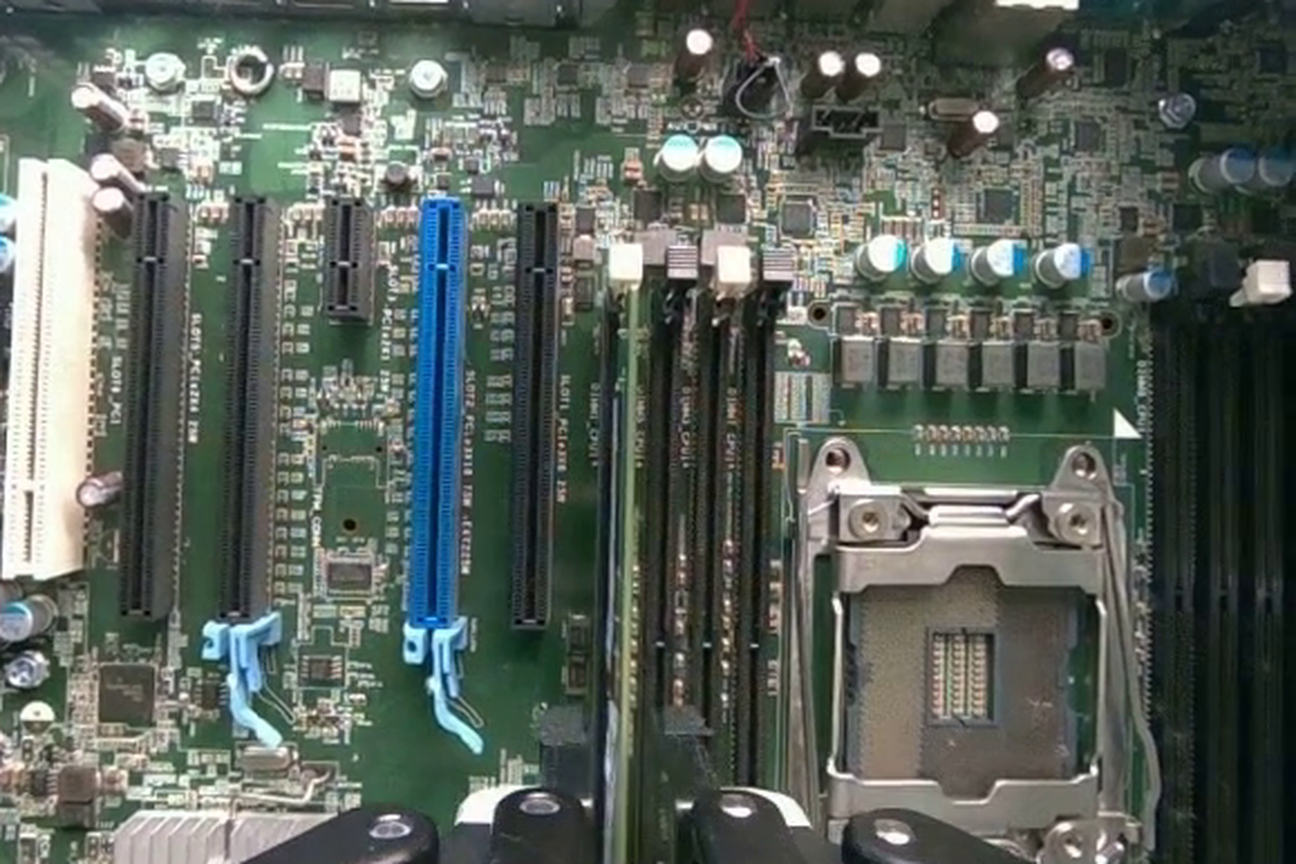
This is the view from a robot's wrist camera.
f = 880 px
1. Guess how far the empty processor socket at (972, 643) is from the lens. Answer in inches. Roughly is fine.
Roughly 8in from the viewpoint.
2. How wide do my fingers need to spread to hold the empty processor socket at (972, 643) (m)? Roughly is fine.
0.05m
